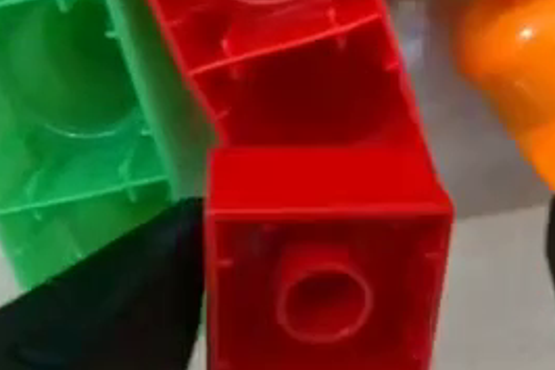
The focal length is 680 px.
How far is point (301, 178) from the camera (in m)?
0.090
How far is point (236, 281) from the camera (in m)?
0.086
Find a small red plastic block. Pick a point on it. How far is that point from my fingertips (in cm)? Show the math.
Where the fingertips would meet: pixel (383, 223), depth ≈ 11.0 cm
Small red plastic block: pixel (297, 214), depth ≈ 8.2 cm
Ahead = object depth - fingertip depth = 8.2 - 11.0 = -2.8 cm
Right of the fingertips ≈ -1.3 cm
Down from the fingertips ≈ -0.6 cm
Distance = √(ahead² + right² + down²) = √((-2.8)² + (-1.3)² + (-0.6)²) = 3.1 cm
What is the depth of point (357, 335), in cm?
8.8
